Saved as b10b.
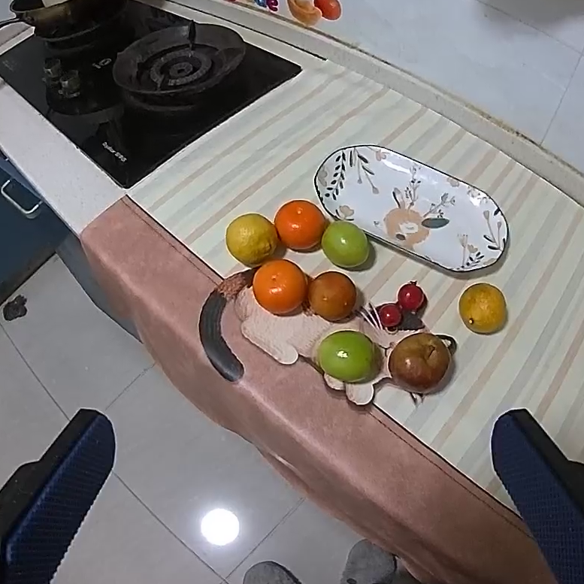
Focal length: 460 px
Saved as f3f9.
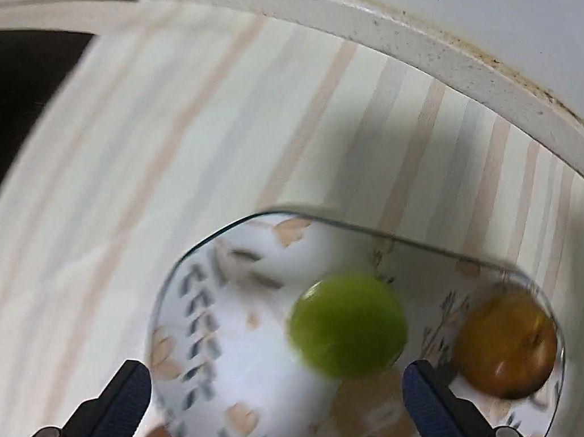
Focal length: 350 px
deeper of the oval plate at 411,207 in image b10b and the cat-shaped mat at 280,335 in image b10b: oval plate
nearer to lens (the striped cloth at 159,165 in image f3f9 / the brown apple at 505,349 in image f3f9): brown apple
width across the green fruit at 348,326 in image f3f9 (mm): 59
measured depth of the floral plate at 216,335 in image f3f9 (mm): 204
